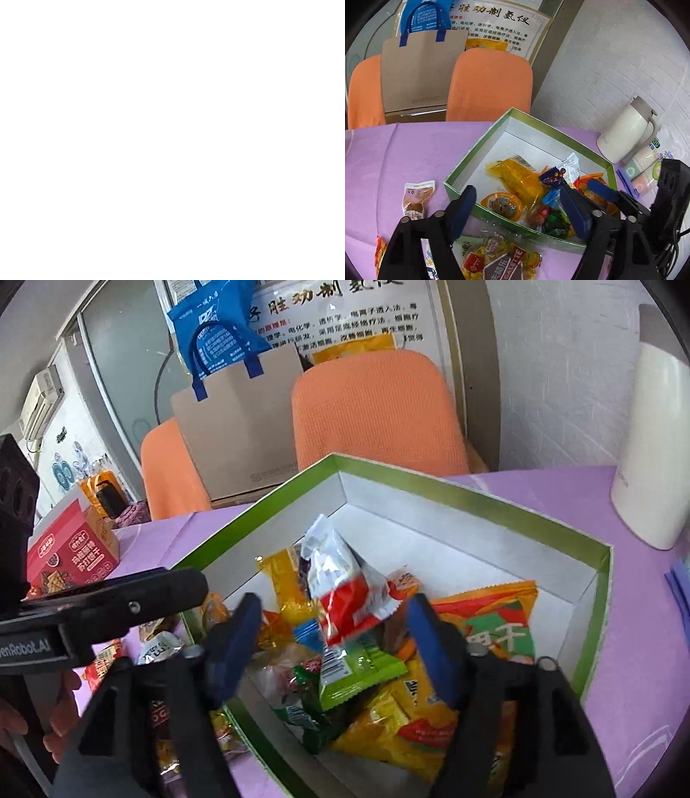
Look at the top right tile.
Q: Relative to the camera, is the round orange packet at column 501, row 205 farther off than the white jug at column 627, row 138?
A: No
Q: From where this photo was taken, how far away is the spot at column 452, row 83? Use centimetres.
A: Somewhere near 41.6 centimetres.
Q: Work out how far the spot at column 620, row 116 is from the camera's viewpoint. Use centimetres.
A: Roughly 35.0 centimetres from the viewpoint.
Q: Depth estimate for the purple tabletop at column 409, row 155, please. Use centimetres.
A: Somewhere near 18.9 centimetres.
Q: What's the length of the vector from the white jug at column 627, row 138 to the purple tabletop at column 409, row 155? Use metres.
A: That's roughly 0.592 metres.
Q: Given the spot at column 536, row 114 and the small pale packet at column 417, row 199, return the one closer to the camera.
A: Closer: the small pale packet at column 417, row 199
